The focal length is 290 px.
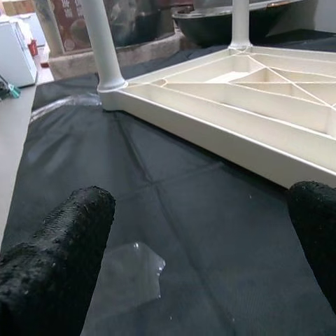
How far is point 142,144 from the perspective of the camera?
0.345 metres

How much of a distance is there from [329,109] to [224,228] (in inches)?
6.75

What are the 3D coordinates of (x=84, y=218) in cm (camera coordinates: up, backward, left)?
(-1.4, -7.8, 2.2)

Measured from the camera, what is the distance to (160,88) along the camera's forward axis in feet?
1.340

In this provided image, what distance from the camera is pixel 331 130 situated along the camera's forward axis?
0.898 feet

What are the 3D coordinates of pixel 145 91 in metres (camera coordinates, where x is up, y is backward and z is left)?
(0.114, -0.429, 0.033)

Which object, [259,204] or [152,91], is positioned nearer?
[259,204]

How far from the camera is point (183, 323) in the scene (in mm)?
157

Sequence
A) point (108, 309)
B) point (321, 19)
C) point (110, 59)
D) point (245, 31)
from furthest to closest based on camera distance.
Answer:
point (321, 19)
point (245, 31)
point (110, 59)
point (108, 309)

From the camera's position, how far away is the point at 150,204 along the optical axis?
25.0cm

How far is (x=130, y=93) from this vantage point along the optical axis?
1.427ft

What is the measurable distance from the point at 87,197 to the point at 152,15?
107.0 centimetres

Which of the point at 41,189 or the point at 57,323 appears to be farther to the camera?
the point at 41,189

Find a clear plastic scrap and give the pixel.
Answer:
(130, 269)

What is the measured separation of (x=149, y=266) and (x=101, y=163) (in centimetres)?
16.1

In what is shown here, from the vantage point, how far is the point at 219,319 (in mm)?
155

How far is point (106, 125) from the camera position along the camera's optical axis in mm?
410

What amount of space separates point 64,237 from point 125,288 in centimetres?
12.9
